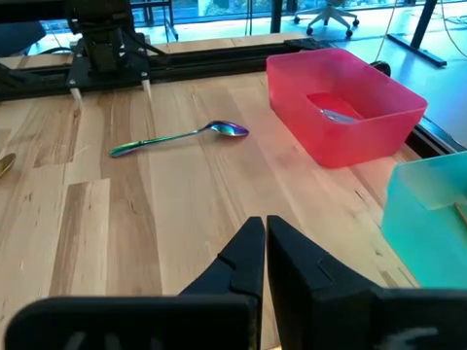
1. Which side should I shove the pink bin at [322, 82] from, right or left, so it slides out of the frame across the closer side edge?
Left.
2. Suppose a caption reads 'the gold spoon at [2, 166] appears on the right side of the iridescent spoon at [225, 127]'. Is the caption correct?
No.
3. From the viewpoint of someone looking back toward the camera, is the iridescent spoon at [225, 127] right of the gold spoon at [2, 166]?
No.
